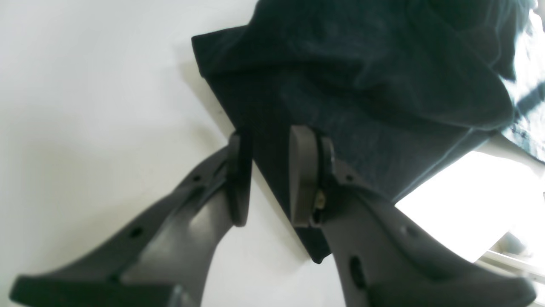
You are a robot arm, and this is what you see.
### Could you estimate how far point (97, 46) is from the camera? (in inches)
7.1

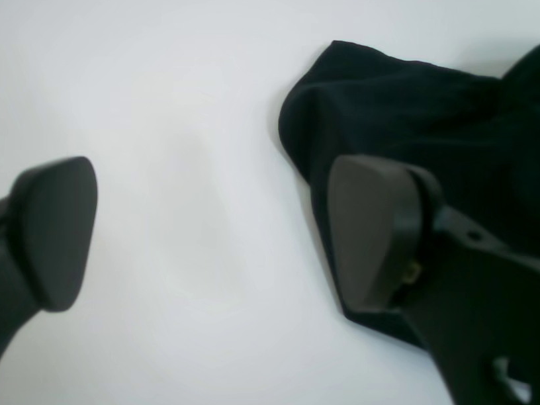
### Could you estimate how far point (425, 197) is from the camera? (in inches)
3.0

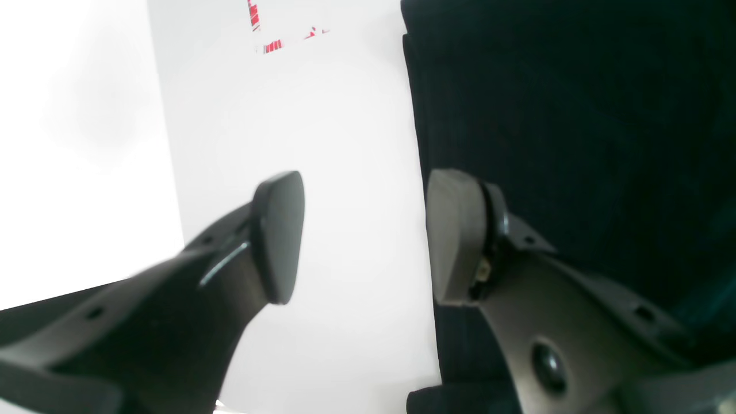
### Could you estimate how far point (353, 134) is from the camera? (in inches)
10.5

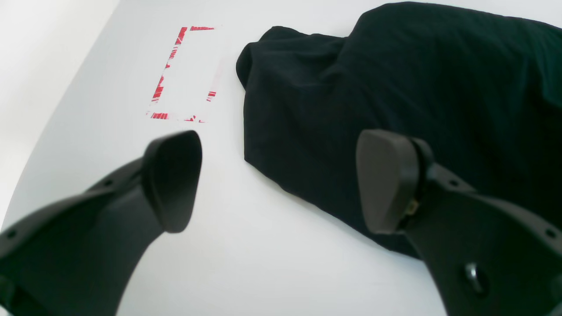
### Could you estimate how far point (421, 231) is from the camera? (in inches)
2.9

